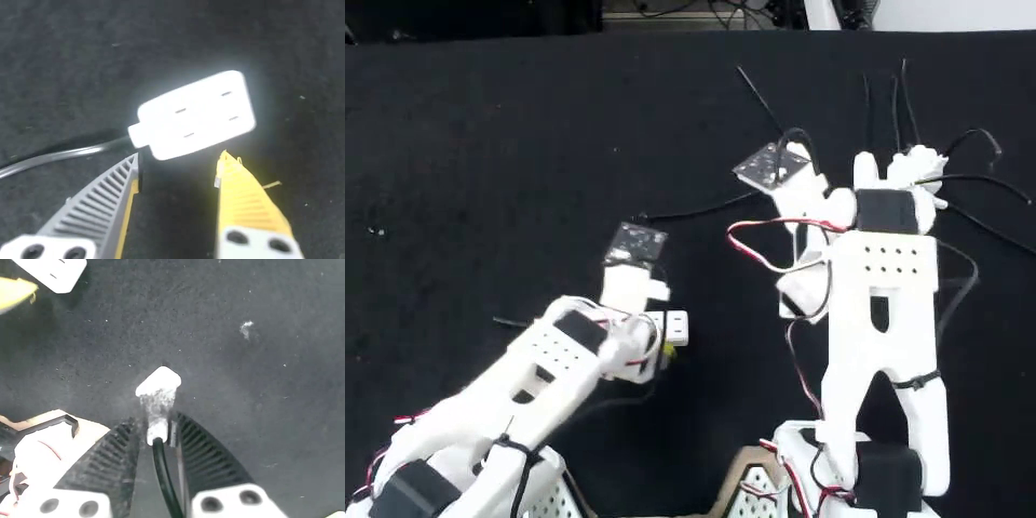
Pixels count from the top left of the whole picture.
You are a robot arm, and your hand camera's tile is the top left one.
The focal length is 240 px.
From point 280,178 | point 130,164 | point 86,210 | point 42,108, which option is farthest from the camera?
point 280,178

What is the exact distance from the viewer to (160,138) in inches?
4.77

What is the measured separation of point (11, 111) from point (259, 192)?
5.01 inches

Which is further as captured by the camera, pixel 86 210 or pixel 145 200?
pixel 145 200

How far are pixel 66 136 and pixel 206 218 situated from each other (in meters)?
0.10

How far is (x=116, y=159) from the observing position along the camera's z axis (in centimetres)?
14.0

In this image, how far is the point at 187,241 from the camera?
152 millimetres

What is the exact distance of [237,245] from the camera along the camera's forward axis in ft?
0.24

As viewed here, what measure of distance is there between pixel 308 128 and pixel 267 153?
0.097 ft

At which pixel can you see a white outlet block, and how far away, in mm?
(194, 115), 120 mm

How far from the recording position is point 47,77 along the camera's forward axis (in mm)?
130

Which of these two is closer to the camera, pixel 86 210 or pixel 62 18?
pixel 86 210

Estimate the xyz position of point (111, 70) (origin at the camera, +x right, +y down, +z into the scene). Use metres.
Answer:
(-0.030, -0.030, 0.133)

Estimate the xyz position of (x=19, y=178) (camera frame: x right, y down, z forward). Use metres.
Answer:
(-0.080, 0.029, 0.135)

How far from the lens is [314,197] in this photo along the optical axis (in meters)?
0.15

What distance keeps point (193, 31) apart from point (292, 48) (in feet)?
0.19

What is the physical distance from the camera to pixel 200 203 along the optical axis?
149mm

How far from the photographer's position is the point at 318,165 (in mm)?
153
